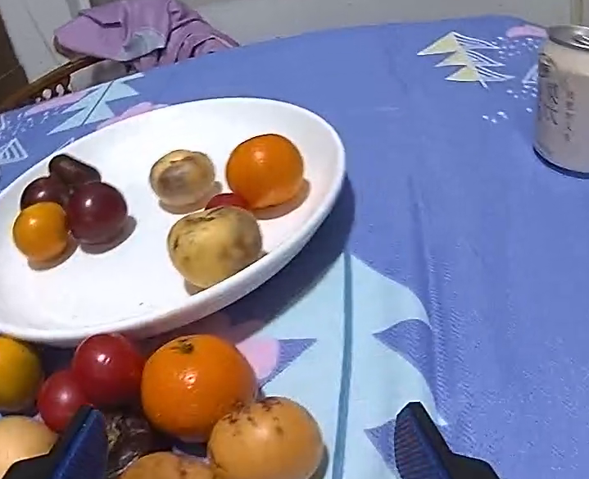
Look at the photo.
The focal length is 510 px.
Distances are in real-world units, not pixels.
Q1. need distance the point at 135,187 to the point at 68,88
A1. Approximately 96.1 centimetres.

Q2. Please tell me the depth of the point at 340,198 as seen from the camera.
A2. Somewhere near 31.8 centimetres.

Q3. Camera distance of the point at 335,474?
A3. 17.4 centimetres or so.

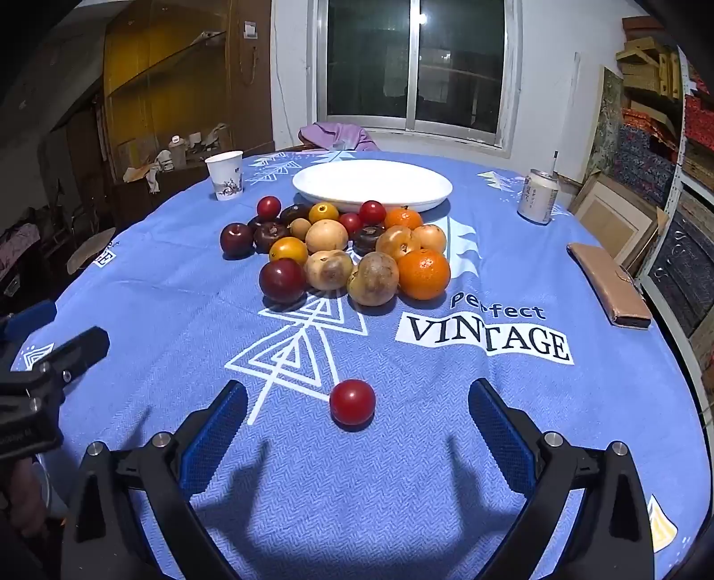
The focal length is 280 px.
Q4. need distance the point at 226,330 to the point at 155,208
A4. Approximately 154.7 centimetres.

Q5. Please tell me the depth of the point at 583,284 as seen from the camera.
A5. Somewhere near 26.6 centimetres.

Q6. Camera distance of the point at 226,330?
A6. 20.1 centimetres or so.

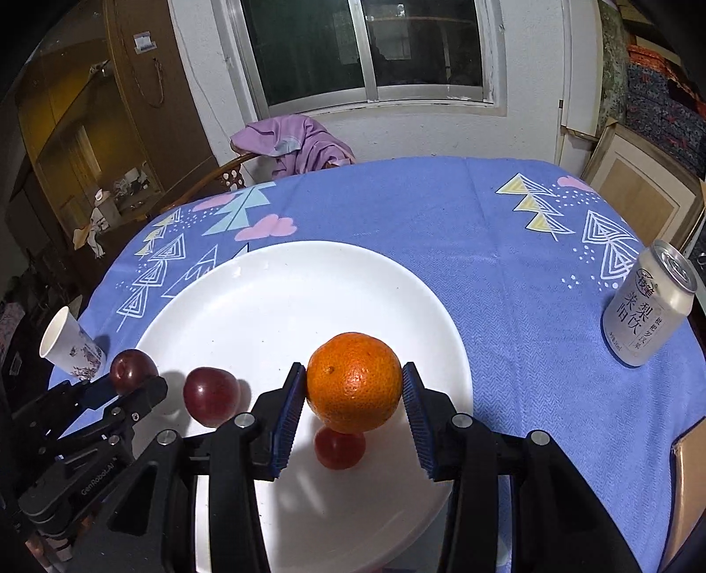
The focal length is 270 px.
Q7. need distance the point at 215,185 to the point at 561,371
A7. Approximately 122.0 centimetres.

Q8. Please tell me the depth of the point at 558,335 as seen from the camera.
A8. Somewhere near 16.7 centimetres.

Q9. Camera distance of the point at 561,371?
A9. 14.9 centimetres or so.

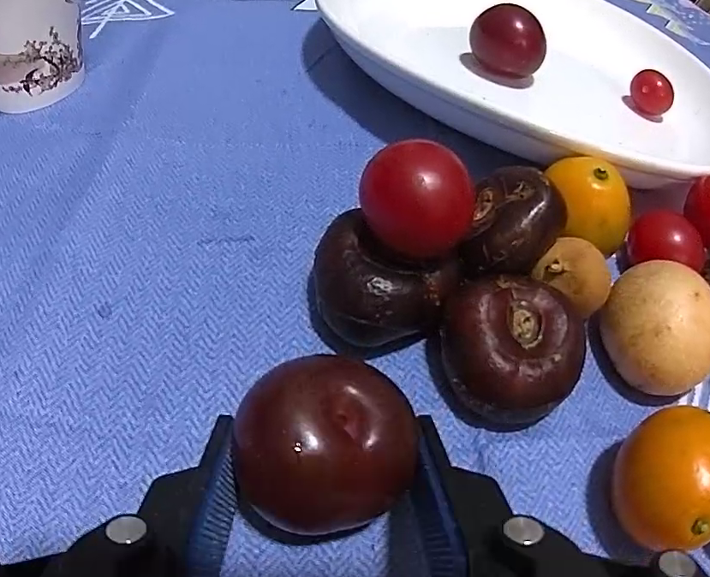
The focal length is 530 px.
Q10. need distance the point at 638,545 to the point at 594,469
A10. Approximately 2.6 centimetres.

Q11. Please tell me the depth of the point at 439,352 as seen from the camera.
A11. Somewhere near 15.2 centimetres.

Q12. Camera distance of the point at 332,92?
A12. 23.8 centimetres or so.

